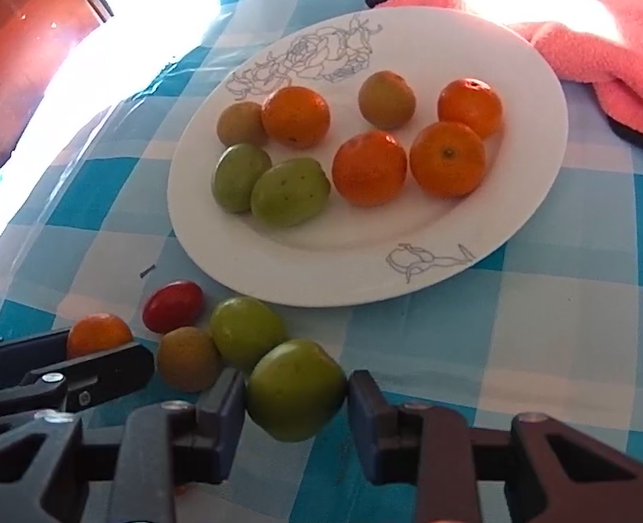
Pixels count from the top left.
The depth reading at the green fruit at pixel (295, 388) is 13.6 cm.
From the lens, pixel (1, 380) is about 18.4 cm away.
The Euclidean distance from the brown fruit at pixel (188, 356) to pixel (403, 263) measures 9.3 cm.
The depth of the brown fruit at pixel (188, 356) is 20.5 cm.
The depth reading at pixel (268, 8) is 38.0 cm.
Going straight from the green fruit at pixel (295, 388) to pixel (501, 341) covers 9.3 cm.
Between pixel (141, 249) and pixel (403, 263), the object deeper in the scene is pixel (141, 249).
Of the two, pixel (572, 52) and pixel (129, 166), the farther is pixel (129, 166).
